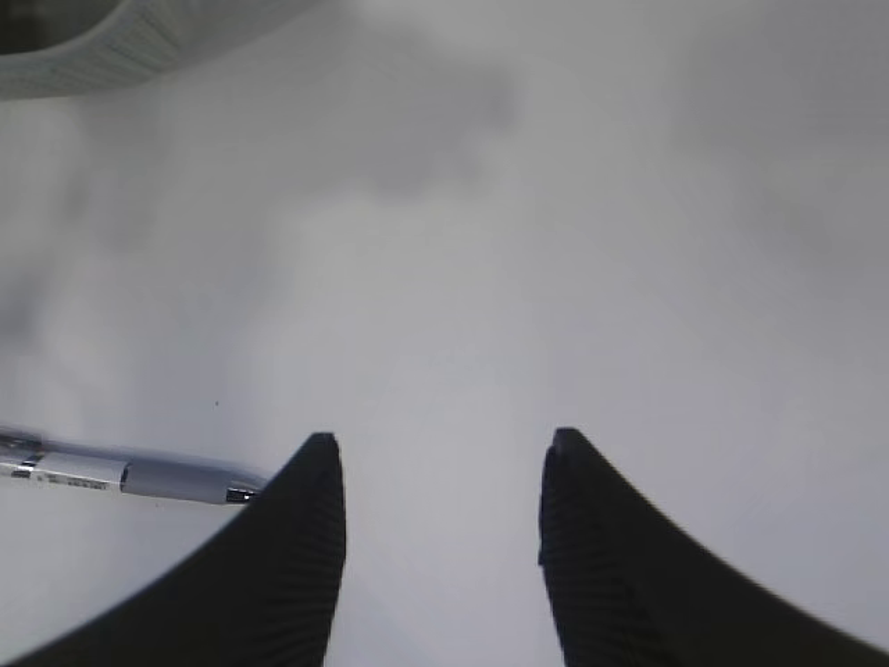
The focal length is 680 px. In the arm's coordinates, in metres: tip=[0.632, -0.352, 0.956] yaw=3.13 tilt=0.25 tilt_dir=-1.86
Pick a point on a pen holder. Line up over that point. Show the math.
Pen holder: pixel (63, 47)
Where the gripper would land: (405, 296)
Gap right in the image: about -0.087 m
Gap up in the image: about 0.079 m
Image right, in the arm's axes = (cos(yaw), sin(yaw)) = (cos(3.13), sin(3.13)) = (-1.000, 0.012)
Image up, in the arm's axes = (-sin(yaw), cos(yaw)) = (-0.012, -1.000)
Move = gap right * image right + gap up * image up = -0.087 * (-1.000, 0.012) + 0.079 * (-0.012, -1.000) = (0.086, -0.080) m
Target = tip + move = (0.632, -0.352) + (0.086, -0.080) = (0.718, -0.432) m
Length of the move = sqrt(0.086^2 + (-0.080)^2) = 0.117 m
Lined up before moving (within 0.02 m)? 0.117 >= 0.02, so no
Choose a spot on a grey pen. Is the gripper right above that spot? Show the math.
Grey pen: pixel (25, 457)
Where the gripper would land: (405, 296)
Gap right in the image: about -0.146 m
Gap up in the image: about -0.059 m
Image right, in the arm's axes = (cos(yaw), sin(yaw)) = (cos(3.13), sin(3.13)) = (-1.000, 0.012)
Image up, in the arm's axes = (-sin(yaw), cos(yaw)) = (-0.012, -1.000)
Move = gap right * image right + gap up * image up = -0.146 * (-1.000, 0.012) + (-0.059) * (-0.012, -1.000) = (0.147, 0.057) m
Target = tip + move = (0.632, -0.352) + (0.147, 0.057) = (0.779, -0.295) m
Length of the move = sqrt(0.147^2 + 0.057^2) = 0.158 m
Lined up (within 0.02 m)? 0.158 >= 0.02, so no
